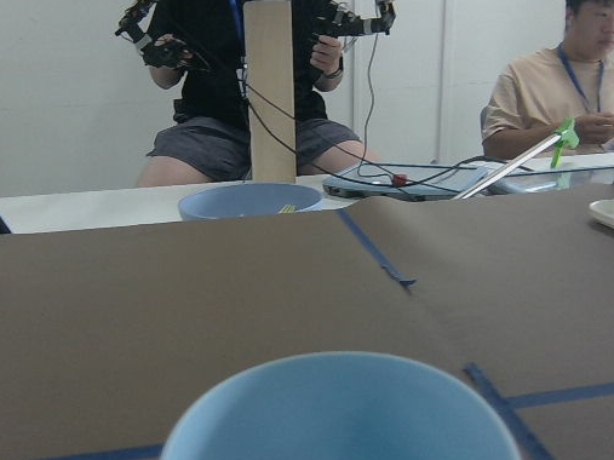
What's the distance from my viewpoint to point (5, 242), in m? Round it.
Looks like 0.60 m.
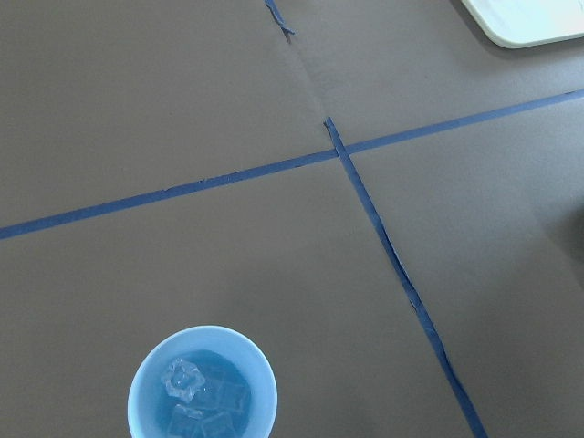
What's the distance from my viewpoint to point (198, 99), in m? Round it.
Looks like 0.41 m.
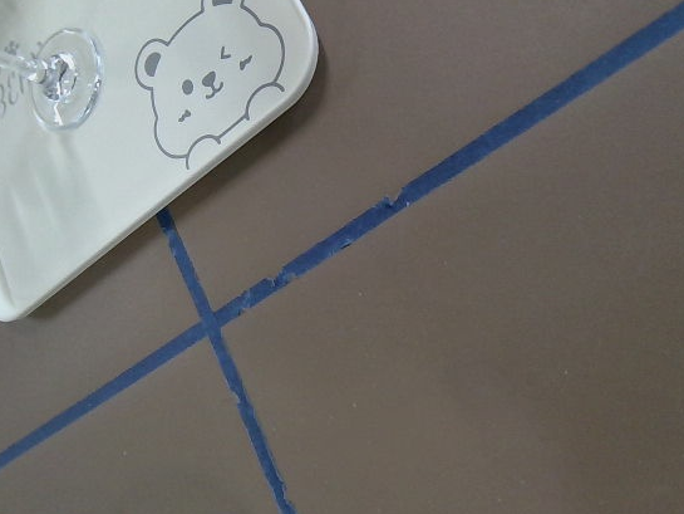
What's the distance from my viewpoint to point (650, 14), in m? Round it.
Looks like 0.24 m.
